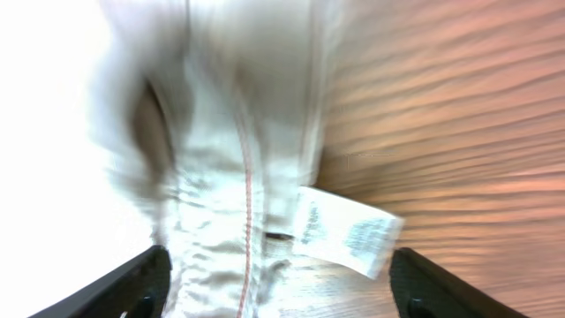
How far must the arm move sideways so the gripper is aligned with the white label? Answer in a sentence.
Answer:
The TCP must translate sideways to align with the white label, by 35 millimetres to the right.
